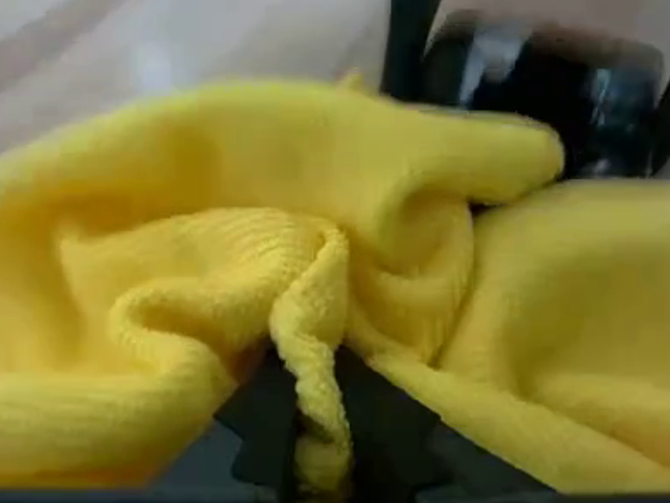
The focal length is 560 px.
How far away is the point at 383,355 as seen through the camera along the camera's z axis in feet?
0.338

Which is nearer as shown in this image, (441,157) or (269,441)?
(269,441)

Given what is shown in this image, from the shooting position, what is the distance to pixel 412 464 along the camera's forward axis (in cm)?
6.3

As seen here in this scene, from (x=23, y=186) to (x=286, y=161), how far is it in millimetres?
58

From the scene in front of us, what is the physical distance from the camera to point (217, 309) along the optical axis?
9.8 centimetres

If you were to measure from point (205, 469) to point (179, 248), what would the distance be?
60mm

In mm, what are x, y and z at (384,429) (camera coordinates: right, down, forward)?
(6, 23, 72)

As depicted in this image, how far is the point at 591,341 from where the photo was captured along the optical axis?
12.4 cm

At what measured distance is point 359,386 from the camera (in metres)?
0.085

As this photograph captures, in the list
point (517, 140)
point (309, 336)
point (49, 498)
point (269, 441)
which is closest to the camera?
point (49, 498)

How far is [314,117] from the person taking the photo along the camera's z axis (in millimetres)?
116

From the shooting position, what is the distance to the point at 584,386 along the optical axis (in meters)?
0.118

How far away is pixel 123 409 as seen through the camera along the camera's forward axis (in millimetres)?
84

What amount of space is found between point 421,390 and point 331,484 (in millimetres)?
24

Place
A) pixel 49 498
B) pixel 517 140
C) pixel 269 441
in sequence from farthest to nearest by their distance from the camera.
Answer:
pixel 517 140, pixel 269 441, pixel 49 498

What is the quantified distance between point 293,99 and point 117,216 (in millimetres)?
46

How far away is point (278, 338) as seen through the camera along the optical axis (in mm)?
93

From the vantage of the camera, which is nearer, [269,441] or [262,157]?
[269,441]

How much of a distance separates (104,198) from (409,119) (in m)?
0.068

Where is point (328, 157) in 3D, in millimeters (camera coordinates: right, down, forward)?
(-2, -19, 117)

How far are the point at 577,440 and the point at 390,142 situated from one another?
0.212 ft

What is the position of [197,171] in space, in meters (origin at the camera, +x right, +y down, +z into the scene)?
(-0.030, -0.017, 0.118)

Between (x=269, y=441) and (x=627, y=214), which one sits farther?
(x=627, y=214)
